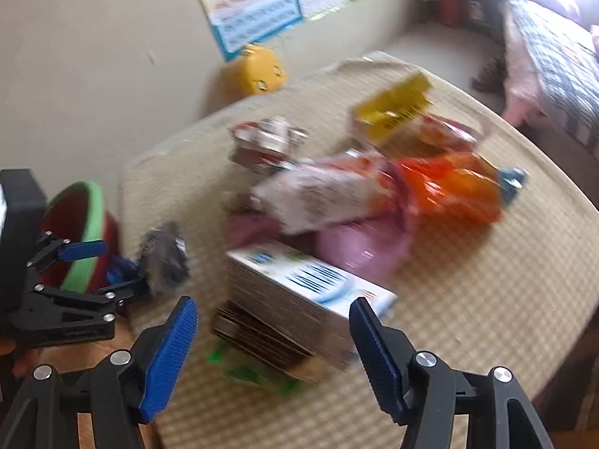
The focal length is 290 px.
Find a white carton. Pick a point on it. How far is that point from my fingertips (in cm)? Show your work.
Where the fingertips would meet: at (275, 310), depth ≈ 12.9 cm
White carton: at (299, 294), depth ≈ 16.3 cm
Ahead = object depth − fingertip depth = 16.3 − 12.9 = 3.4 cm
Right of the fingertips ≈ 1.4 cm
Down from the fingertips ≈ 0.0 cm
Total distance = √(ahead² + right² + down²) = √(3.4² + 1.4² + 0.0²) = 3.7 cm
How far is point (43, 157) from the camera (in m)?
0.450
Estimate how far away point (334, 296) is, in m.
0.162
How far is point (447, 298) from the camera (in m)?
0.200
